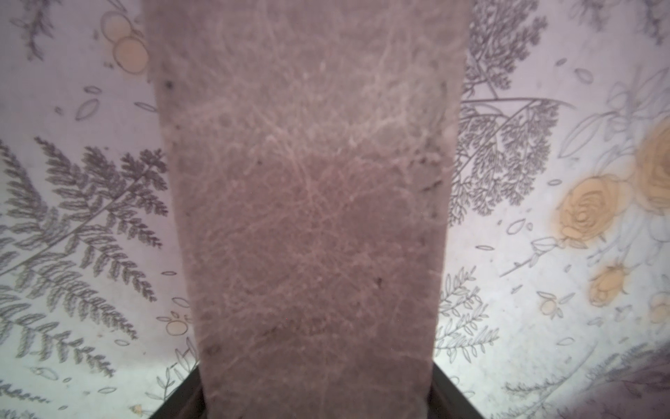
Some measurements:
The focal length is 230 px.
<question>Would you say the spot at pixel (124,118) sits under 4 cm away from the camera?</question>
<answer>No</answer>
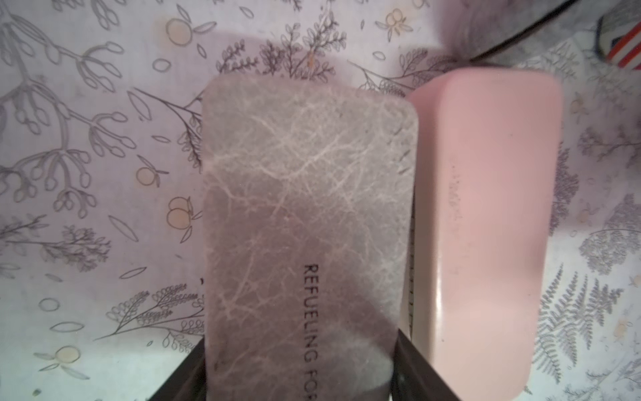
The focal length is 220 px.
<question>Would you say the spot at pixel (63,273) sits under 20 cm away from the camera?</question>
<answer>Yes</answer>
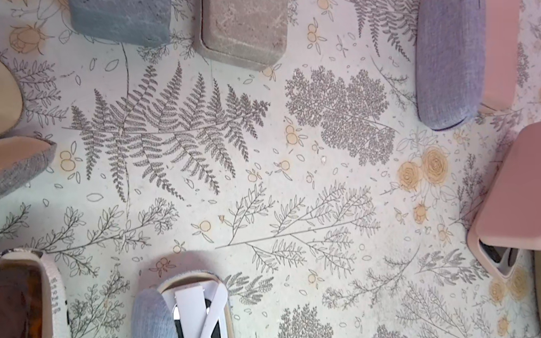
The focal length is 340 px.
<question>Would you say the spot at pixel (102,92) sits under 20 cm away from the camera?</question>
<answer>No</answer>
